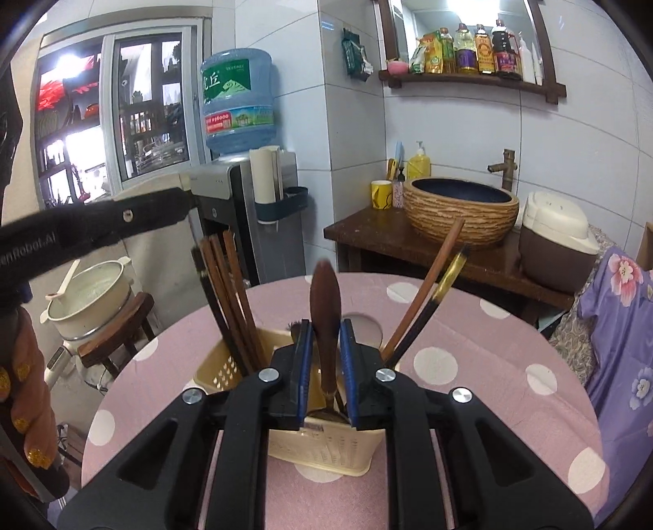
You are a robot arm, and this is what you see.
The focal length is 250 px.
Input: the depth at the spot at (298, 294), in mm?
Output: 504 millimetres
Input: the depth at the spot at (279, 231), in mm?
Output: 895 millimetres
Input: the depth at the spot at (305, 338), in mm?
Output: 105 millimetres
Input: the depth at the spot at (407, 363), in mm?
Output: 329 millimetres
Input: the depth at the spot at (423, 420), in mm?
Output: 55 millimetres
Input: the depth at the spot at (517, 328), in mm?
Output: 342 millimetres
